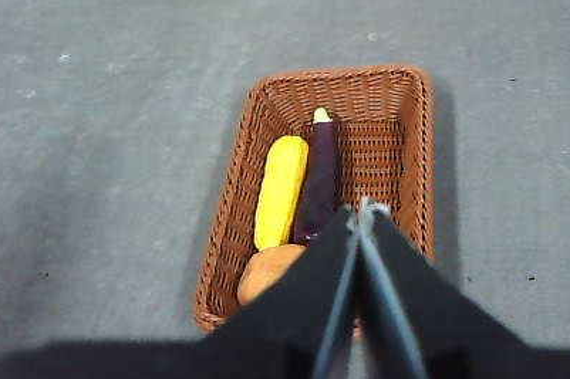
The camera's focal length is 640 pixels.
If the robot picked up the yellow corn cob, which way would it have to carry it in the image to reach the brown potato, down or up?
down

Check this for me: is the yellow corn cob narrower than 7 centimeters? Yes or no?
yes

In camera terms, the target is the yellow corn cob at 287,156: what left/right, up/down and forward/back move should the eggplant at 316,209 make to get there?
left by 3.0 centimeters, up by 4.3 centimeters and forward by 3.5 centimeters

